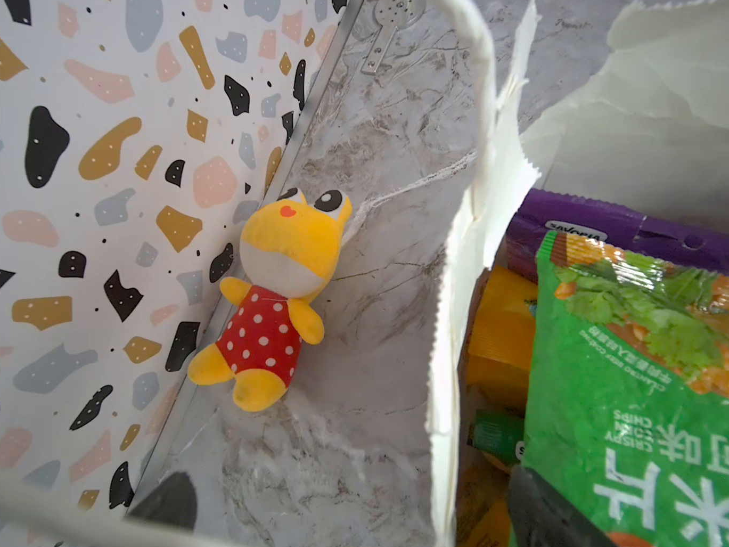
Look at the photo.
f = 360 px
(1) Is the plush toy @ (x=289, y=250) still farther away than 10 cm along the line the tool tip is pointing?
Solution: Yes.
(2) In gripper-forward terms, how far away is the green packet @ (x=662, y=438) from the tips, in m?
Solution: Roughly 0.014 m.
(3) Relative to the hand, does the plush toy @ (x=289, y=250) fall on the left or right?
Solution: Left.
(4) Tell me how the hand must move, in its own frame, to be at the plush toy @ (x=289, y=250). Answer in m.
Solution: Left: 0.051 m, down: 0.023 m, forward: 0.233 m.
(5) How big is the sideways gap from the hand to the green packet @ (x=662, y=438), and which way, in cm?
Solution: Right: 9.3 cm.
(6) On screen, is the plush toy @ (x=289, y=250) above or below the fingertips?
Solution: Above.
